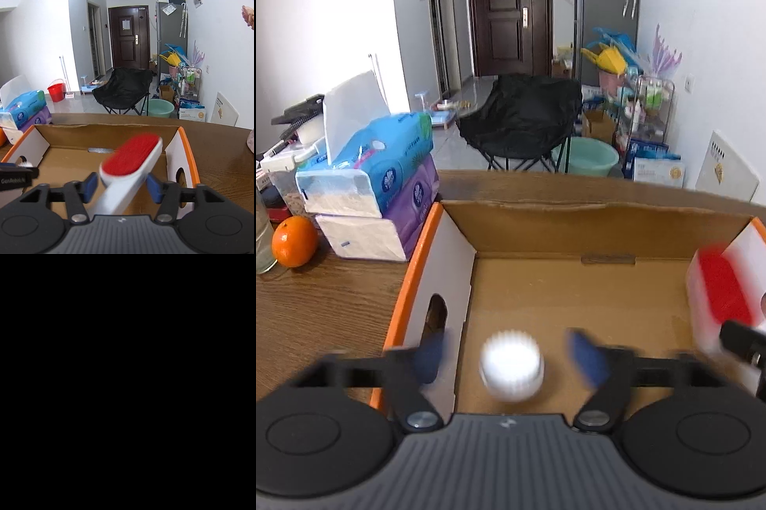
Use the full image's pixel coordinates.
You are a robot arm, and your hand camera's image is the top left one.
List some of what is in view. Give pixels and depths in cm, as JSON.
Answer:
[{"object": "red-faced lint brush", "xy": [132, 156], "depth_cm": 14.9}]

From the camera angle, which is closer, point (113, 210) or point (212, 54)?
point (113, 210)

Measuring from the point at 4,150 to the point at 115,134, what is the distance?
1.197 ft

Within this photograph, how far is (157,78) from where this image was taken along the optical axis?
110.95 inches

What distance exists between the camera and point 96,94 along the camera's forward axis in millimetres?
1434

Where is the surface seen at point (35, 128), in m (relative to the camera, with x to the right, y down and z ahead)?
(-0.217, -0.001, 0.296)

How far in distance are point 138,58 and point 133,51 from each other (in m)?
0.284

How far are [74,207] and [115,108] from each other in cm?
130.8

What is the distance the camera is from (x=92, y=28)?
9.538ft

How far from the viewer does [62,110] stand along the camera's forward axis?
226.3 cm

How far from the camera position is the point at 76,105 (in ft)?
7.813

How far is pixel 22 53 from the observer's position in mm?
2269

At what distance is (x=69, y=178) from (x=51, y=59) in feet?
9.354

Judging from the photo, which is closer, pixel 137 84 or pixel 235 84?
pixel 235 84

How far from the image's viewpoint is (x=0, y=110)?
0.280 metres

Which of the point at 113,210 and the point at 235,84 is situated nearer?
the point at 113,210

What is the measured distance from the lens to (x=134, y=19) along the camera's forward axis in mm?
3450

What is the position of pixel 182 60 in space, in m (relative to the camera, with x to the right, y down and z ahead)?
(0.852, -1.038, 1.975)
